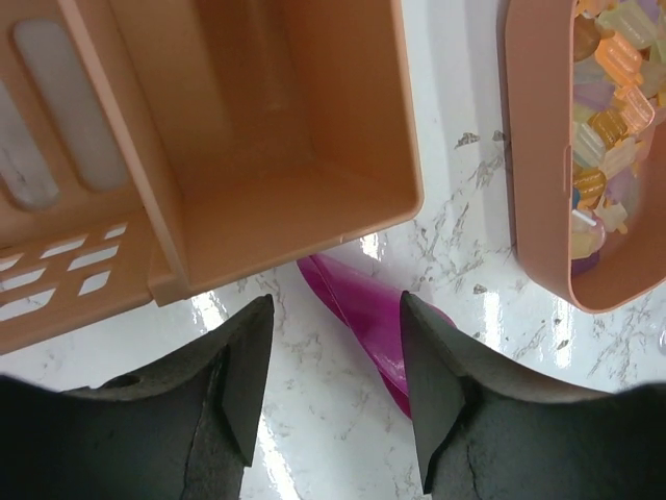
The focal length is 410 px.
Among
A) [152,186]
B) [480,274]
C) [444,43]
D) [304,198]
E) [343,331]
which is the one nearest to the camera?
[152,186]

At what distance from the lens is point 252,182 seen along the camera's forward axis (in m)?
0.17

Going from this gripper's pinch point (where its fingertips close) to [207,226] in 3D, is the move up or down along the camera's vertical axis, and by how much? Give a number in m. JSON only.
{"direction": "up", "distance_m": 0.026}

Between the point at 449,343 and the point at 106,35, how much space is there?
109 mm

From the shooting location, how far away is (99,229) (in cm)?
14.6

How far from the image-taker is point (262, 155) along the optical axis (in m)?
0.17

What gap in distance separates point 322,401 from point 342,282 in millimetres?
83

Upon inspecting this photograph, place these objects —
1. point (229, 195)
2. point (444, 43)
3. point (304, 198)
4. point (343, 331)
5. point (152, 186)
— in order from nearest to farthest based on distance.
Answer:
point (152, 186), point (304, 198), point (229, 195), point (444, 43), point (343, 331)

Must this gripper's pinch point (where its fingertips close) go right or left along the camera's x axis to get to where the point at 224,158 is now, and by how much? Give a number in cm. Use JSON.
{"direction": "left", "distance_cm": 4.6}

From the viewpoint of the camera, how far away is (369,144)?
121 mm

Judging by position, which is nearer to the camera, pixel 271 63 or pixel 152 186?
pixel 152 186

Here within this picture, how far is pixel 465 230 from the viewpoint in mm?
229

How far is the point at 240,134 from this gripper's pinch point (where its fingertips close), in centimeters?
7.9

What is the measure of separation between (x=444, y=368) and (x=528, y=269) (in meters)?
0.18

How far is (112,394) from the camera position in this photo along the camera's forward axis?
0.199ft

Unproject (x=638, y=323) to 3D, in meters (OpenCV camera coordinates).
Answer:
(0.241, 0.058, 0.325)

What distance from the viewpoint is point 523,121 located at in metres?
0.20

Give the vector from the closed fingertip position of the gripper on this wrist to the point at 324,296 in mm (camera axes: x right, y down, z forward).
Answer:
(-6, 3, 52)

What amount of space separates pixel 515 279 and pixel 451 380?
19.8cm

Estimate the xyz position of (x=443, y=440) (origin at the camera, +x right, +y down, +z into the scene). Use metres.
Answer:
(0.022, 0.040, 0.086)

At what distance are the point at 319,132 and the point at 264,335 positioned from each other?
8.5 centimetres

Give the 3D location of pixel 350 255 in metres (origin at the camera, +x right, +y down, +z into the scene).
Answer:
(0.006, 0.002, 0.208)

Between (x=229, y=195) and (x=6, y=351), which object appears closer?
(x=6, y=351)

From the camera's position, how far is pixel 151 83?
14.9 centimetres

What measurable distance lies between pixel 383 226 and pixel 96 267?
80mm

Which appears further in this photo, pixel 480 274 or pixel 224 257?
pixel 480 274

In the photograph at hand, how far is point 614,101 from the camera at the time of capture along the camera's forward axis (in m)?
0.20
